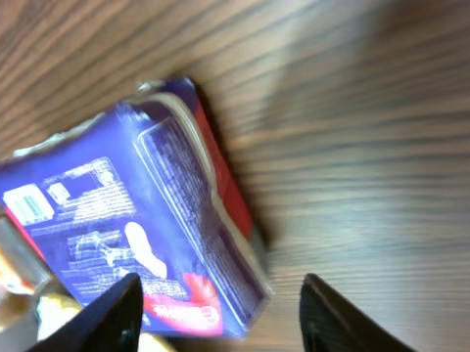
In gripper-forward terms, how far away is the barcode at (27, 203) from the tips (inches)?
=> 2.7 in
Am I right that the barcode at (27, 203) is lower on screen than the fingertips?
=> No
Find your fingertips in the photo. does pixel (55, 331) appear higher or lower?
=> Lower
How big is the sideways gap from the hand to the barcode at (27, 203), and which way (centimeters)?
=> Left by 9.8 cm
